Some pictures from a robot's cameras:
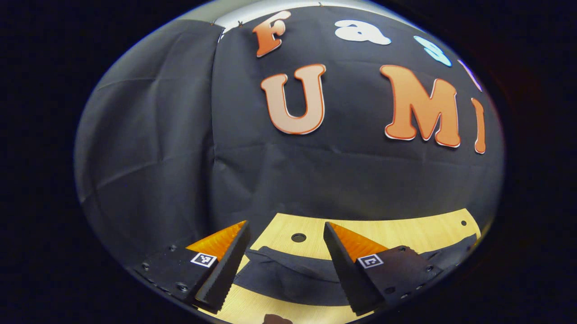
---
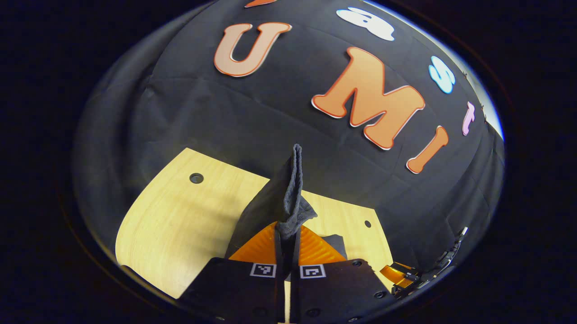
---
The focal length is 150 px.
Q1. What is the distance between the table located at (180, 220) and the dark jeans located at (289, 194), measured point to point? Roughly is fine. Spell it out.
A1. Forty centimetres

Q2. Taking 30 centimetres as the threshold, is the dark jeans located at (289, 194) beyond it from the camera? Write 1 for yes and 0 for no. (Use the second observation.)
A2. 0

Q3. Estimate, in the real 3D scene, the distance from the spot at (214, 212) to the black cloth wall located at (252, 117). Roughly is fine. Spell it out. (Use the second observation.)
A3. Forty-one centimetres

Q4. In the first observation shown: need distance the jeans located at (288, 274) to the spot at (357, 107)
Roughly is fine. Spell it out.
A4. Sixty-four centimetres

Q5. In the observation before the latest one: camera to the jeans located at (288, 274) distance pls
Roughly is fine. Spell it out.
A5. Twenty-nine centimetres

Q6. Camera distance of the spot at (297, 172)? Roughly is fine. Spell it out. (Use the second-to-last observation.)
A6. Sixty centimetres

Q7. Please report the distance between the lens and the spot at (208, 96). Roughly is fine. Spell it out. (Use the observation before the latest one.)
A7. Fifty-nine centimetres

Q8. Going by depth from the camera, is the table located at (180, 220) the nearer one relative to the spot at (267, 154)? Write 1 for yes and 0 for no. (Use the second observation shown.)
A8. 1

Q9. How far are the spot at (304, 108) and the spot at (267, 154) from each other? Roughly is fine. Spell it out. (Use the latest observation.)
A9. Twenty-six centimetres

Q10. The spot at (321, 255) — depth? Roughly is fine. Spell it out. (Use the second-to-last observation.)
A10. Thirty-seven centimetres

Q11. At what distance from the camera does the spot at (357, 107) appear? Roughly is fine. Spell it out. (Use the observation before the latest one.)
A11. Forty-two centimetres

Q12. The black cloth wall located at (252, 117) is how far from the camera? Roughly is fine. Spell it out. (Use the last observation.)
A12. Fifty centimetres

